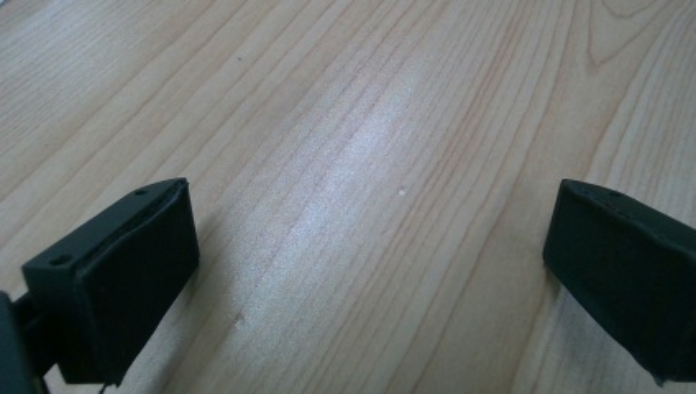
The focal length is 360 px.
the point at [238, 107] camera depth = 0.115 meters
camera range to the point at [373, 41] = 0.127 meters
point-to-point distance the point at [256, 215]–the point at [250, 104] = 0.039 meters
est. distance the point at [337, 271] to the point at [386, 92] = 0.061 meters
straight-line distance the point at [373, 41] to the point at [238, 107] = 0.053 meters
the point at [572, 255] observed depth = 0.079 meters
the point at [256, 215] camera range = 0.102 meters
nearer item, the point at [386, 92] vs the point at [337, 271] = the point at [337, 271]
